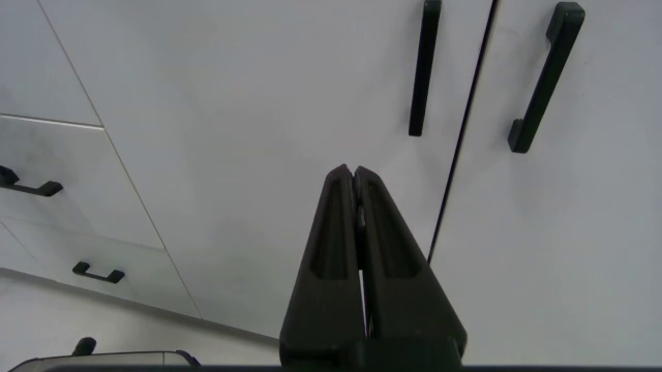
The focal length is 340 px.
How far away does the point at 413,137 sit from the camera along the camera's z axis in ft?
0.938

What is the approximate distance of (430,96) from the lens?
258 millimetres

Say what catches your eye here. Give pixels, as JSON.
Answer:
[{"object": "doors", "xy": [259, 124]}]

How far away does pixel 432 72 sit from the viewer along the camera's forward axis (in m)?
0.246
